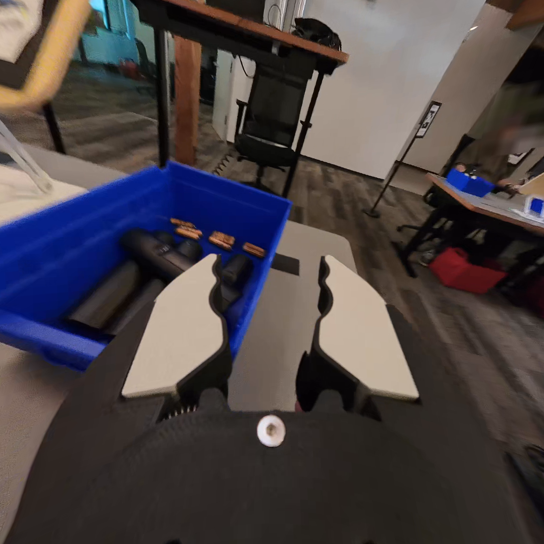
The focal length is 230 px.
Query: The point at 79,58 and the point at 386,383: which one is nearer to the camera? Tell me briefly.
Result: The point at 386,383, I think.
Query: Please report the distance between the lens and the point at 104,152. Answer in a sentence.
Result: It's about 2.32 m away.
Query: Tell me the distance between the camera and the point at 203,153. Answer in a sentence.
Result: It's about 3.02 m away.
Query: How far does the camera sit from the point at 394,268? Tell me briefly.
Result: 2.05 m or so.
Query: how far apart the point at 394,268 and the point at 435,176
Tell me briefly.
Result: Roughly 0.85 m in a straight line.
